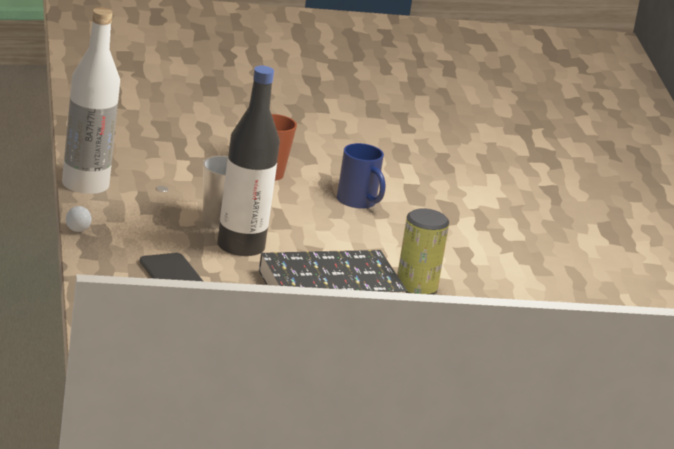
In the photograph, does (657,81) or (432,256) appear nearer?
(432,256)

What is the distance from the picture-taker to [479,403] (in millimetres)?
3568

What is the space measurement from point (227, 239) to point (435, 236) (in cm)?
33.0

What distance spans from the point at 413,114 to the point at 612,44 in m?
0.603

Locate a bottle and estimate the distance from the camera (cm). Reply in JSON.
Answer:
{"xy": [92, 113], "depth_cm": 403.3}

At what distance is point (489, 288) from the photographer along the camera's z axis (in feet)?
13.094

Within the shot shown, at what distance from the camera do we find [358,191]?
13.669 feet

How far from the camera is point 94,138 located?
4053 millimetres

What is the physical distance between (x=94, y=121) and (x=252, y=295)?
0.703 m

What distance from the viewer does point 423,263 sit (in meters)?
3.908

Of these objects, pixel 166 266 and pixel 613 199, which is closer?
pixel 166 266

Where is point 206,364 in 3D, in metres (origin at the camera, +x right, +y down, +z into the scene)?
(-0.178, 0.191, 3.484)

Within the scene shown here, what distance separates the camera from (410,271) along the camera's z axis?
12.859 ft

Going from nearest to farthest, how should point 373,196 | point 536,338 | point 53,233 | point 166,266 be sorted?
point 536,338, point 166,266, point 373,196, point 53,233

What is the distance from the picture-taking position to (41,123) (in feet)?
19.815

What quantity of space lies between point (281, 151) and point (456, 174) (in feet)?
1.078

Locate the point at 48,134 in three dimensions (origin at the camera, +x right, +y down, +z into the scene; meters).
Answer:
(-0.676, -0.211, 5.994)

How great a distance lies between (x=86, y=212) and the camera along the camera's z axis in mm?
3959
